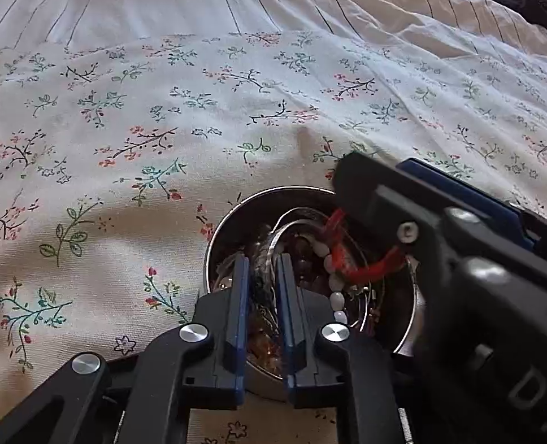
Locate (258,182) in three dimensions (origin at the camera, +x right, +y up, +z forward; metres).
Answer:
(-0.009, 0.024, 0.209)

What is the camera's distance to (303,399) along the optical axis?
71 millimetres

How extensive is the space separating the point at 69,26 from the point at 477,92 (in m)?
0.56

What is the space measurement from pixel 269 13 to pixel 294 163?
353mm

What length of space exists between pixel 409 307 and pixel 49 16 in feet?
1.88

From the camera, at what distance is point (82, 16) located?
1.354ft

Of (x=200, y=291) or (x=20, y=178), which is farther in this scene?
(x=20, y=178)

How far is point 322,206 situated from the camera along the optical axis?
178 mm

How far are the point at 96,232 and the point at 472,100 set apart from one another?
39.0cm

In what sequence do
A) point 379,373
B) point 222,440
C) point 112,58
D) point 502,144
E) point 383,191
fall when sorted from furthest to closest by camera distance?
point 112,58
point 502,144
point 222,440
point 383,191
point 379,373

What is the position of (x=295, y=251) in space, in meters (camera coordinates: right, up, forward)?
(0.011, -0.015, 0.178)

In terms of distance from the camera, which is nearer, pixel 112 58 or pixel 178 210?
pixel 178 210

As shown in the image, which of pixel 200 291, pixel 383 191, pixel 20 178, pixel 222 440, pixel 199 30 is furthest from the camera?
pixel 199 30

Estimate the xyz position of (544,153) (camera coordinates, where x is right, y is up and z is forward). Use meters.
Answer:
(0.282, 0.059, 0.275)

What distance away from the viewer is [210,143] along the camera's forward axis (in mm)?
222

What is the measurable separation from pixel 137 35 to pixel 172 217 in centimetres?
33.0

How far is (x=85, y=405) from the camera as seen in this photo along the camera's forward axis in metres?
0.06

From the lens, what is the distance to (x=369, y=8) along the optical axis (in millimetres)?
497

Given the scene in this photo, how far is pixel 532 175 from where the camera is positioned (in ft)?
0.82

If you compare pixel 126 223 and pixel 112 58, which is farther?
pixel 112 58

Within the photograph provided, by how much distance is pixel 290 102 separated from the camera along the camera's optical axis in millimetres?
279

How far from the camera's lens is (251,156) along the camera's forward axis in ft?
0.72

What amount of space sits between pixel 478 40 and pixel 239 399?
648 millimetres
